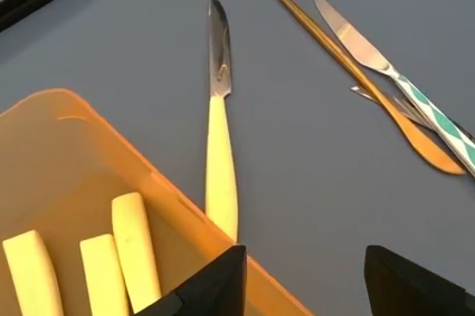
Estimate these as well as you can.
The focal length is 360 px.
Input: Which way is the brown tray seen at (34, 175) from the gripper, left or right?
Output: Left
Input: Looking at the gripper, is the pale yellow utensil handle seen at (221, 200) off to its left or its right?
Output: Left
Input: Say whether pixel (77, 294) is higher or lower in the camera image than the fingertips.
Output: Lower
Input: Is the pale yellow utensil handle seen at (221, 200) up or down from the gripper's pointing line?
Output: Down
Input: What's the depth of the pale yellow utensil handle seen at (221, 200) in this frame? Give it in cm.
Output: 22.0 cm
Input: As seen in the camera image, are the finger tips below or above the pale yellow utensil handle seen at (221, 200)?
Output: Below
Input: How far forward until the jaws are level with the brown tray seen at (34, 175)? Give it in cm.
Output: 12.1 cm
